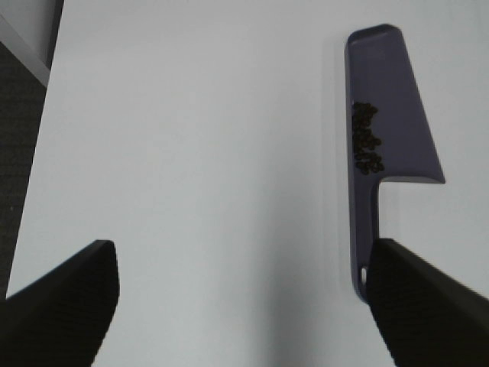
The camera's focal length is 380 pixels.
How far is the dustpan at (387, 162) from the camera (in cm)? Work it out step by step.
True span ≈ 11.4 cm
Edge pixels: (348, 164), (439, 161)
Span in pixels = sqrt((439 - 348)^2 + (164 - 161)^2) = 91 px
Depth = focal length * true span / span in pixels = 380 * 11.4 / 91 = 47.6 cm
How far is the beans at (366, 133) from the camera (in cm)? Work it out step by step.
True span ≈ 9.4 cm
Edge pixels: (363, 103), (370, 173)
Span in pixels = sqrt((370 - 363)^2 + (173 - 103)^2) = 70 px
Depth = focal length * true span / span in pixels = 380 * 9.4 / 70 = 51.0 cm
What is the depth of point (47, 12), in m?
0.517
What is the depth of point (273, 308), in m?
0.424
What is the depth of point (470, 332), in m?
0.072
